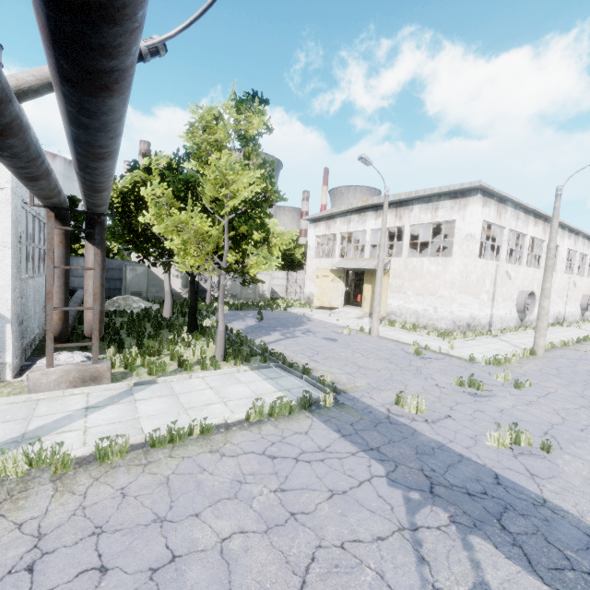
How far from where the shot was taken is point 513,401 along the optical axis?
9266 millimetres

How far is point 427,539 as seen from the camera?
13.4 ft

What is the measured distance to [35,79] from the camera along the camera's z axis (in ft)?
12.9

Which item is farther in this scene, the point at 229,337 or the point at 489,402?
the point at 229,337

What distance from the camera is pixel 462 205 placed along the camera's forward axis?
20.1 meters

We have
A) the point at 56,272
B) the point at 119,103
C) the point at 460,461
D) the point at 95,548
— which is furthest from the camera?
the point at 56,272

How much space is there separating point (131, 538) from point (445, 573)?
13.0ft

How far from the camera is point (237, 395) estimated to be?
822 cm

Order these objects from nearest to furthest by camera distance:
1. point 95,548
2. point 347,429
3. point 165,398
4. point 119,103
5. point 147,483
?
point 119,103, point 95,548, point 147,483, point 347,429, point 165,398

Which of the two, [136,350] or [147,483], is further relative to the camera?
[136,350]

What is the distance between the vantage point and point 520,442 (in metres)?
6.59

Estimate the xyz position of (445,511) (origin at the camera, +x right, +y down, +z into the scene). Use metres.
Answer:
(2.35, 3.37, 4.61)

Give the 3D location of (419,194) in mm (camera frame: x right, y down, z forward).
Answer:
(9342, -7481, 22062)

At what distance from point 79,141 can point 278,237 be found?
24.9 feet

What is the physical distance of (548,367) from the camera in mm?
13695

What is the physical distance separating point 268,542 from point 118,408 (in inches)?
201

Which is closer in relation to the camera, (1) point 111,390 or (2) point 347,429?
(2) point 347,429

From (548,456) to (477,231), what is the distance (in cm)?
1678

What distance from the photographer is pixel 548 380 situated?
11.7 metres

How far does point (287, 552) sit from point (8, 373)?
363 inches

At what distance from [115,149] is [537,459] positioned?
9.37m

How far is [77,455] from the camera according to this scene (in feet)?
17.3

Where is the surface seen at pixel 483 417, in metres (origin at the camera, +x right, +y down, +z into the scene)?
(5.12, 3.32, 8.01)
